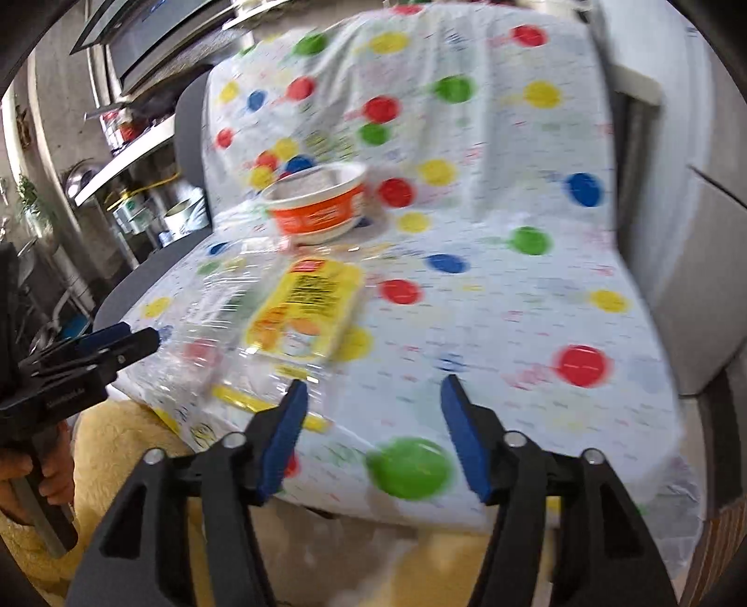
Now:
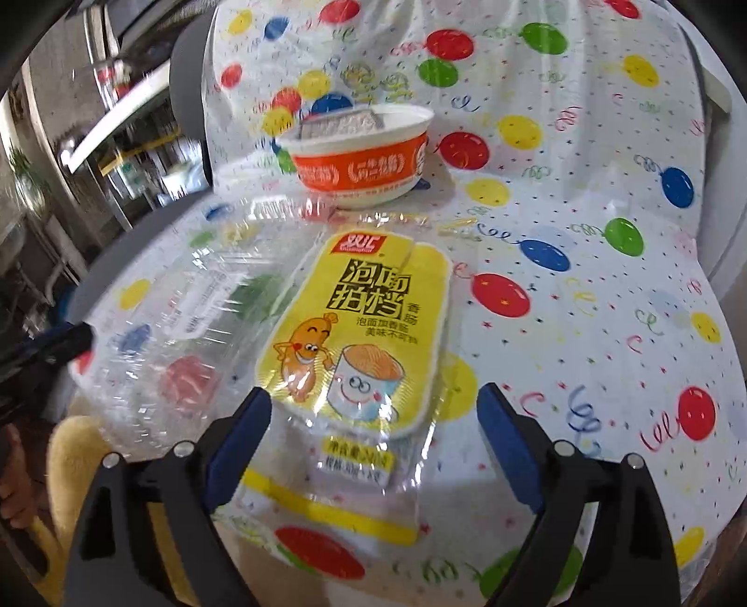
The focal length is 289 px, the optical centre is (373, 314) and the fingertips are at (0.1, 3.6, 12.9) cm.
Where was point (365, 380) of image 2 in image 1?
[300, 335]
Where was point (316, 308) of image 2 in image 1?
[278, 303]
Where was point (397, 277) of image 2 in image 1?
[328, 283]
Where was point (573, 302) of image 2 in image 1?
[461, 292]
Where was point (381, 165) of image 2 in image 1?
[327, 213]
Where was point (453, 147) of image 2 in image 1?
[386, 191]
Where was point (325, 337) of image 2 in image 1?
[281, 316]
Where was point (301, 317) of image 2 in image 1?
[269, 307]
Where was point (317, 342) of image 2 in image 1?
[276, 318]
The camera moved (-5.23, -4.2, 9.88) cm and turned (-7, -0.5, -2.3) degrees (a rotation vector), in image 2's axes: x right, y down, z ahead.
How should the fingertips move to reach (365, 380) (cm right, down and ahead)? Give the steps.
In image 1: (300, 335)
Lens distortion: small
Without the rotation = (300, 335) rotated by (7, 0.5, 2.3) degrees = (303, 297)
Parallax in y = 297 - 380 = -83 px
Pixels from centre = 297 - 314 = -17 px
Depth = (focal length * move down - pixels from centre * move ahead) / parallax = (289 * (-4.2) - (-17) * 9.88) / (-83) = (-1213.8 - (-167.96)) / (-83) = -1045.84 / (-83) = 12.6 cm
Right of the camera = (x - centre x) * depth / focal length = (365 - 373) * 12.6 / 289 = -0.3 cm
Down from the camera = (y - centre y) * depth / focal length = (380 - 314) * 12.6 / 289 = 2.9 cm
From the fingertips = (right, down, depth) - fingertips = (-0.3, 2.9, 12.6) - (0.1, 3.6, 12.9) = (-0.4, -0.7, -0.3) cm
Between the fingers? yes
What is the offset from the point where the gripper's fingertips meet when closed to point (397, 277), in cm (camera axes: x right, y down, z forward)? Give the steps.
In image 1: (328, 283)
Lens distortion: small
Without the rotation = (328, 283) rotated by (7, 0.5, 2.3) degrees = (332, 245)
Parallax in x = 332 - 397 = -65 px
Pixels from centre = 332 - 373 = -41 px
Depth = (focal length * move right - pixels from centre * move ahead) / parallax = (289 * (-5.23) - (-41) * 9.88) / (-65) = (-1511.47 - (-405.08)) / (-65) = -1106.39 / (-65) = 17.0 cm
Right of the camera = (x - centre x) * depth / focal length = (397 - 373) * 17.0 / 289 = 1.4 cm
Down from the camera = (y - centre y) * depth / focal length = (277 - 314) * 17.0 / 289 = -2.2 cm
From the fingertips = (right, down, depth) - fingertips = (1.4, -2.2, 17.0) - (0.1, 3.6, 12.9) = (1.3, -5.8, 4.1) cm
Between the fingers? no
